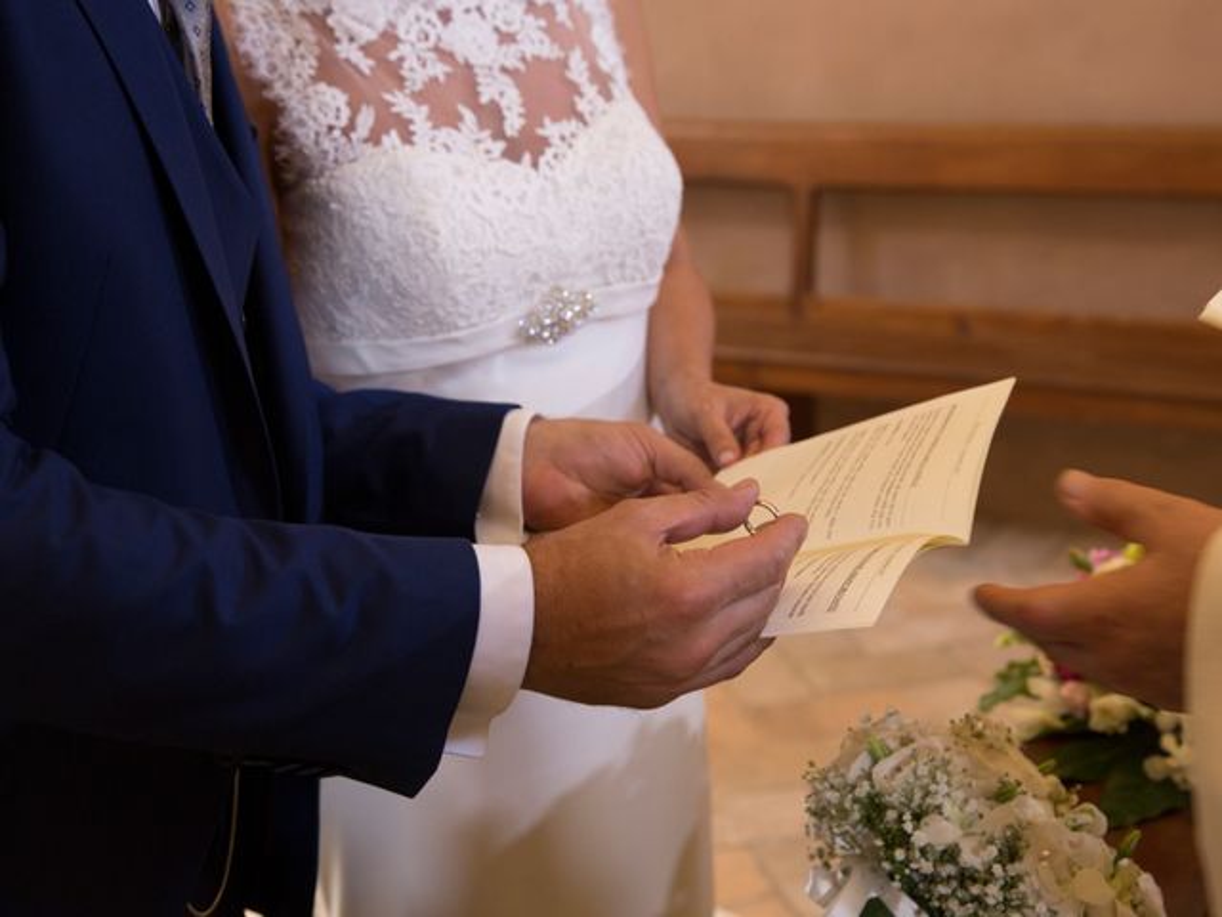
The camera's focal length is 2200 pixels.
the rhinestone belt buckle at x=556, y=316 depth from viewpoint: 123.2 centimeters
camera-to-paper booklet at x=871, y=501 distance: 93.6 centimeters
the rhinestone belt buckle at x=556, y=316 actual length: 4.6 centimeters
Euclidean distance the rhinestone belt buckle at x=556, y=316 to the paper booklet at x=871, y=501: 34.2 centimeters
